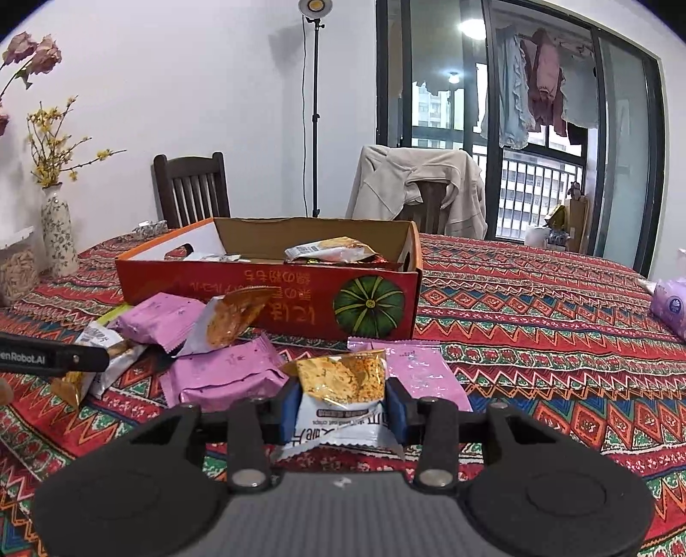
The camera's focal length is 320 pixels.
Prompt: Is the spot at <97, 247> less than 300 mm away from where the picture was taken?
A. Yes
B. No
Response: B

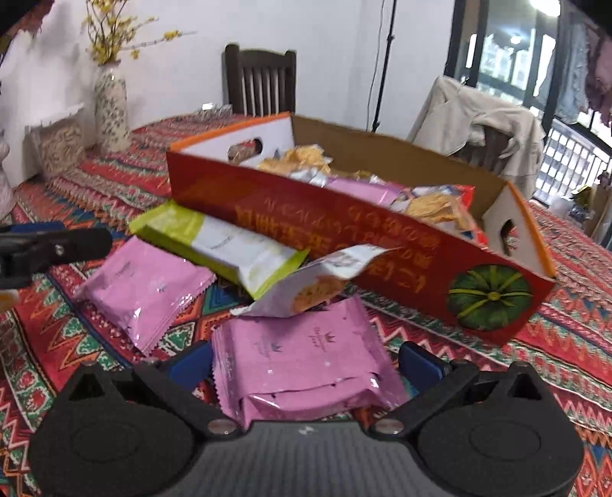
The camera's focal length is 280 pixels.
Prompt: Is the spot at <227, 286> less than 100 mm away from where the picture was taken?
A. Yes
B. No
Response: B

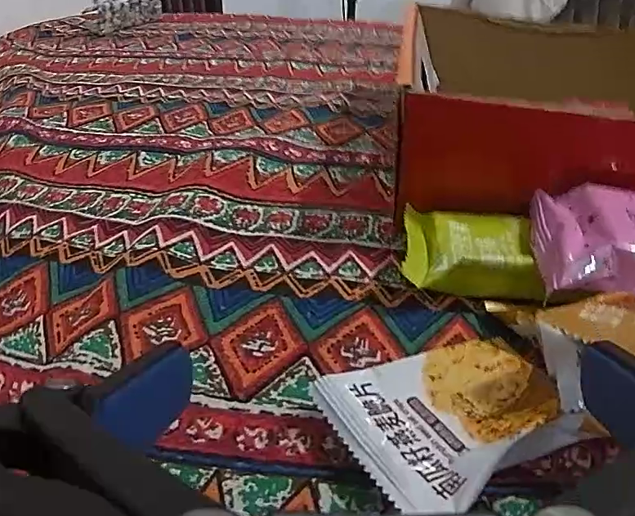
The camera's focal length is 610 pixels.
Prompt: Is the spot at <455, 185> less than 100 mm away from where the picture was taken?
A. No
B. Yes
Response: A

